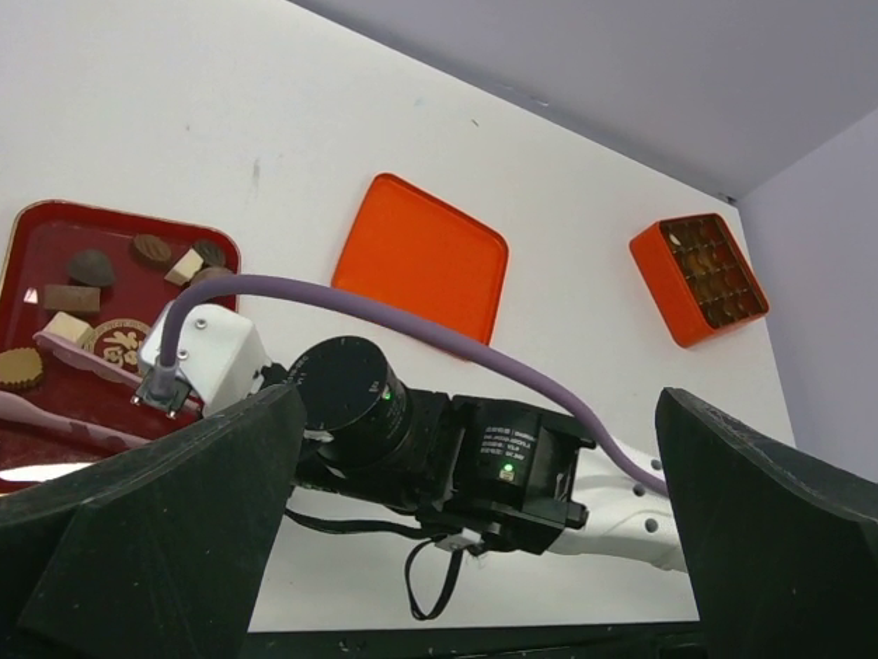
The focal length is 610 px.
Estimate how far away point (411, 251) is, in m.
0.690
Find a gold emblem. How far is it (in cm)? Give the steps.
Pixel: (118, 337)
Opposite edges: (112, 362), (126, 319)
Span in pixels = √((126 − 112)² + (362 − 319)²) = 45 px
Physical span ≈ 3.7 cm
Distance = focal length × physical span ÷ span in pixels = 610 × 3.7 ÷ 45 = 50.2 cm
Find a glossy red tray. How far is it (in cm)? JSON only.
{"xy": [61, 227], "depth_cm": 50.2}
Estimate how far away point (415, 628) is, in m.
0.532
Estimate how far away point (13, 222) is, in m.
0.474
